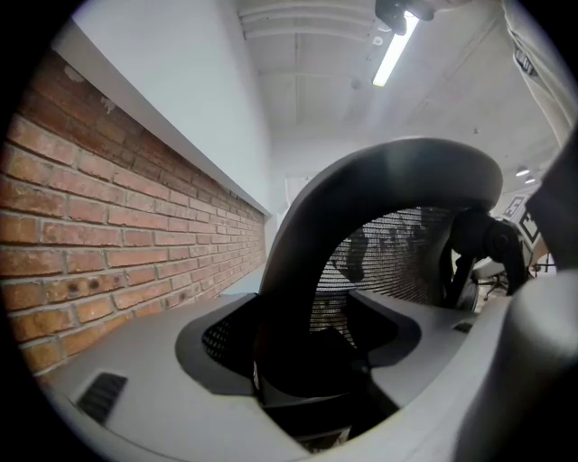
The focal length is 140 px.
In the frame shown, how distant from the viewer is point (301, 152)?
204.8cm

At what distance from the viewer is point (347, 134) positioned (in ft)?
6.83

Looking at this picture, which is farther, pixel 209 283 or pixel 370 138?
pixel 370 138

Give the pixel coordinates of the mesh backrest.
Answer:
[379, 254]

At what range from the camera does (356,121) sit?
2102 mm

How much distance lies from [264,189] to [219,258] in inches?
38.35

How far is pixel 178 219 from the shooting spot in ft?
1.52

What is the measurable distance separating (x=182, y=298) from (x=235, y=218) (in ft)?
2.28

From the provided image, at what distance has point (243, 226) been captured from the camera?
116.7 cm

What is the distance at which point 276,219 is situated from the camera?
191.8 cm

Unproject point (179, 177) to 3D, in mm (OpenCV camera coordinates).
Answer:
(-499, -217, 461)

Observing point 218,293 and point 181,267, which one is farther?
point 218,293

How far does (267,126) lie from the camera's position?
5.690 ft

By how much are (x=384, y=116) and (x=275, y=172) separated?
8.158 feet

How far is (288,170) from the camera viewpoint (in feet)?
6.59

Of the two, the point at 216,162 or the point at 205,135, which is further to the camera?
the point at 216,162

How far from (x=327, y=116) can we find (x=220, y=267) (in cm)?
282.7

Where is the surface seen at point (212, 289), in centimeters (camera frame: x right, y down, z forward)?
(-44.9, 33.5, 63.7)
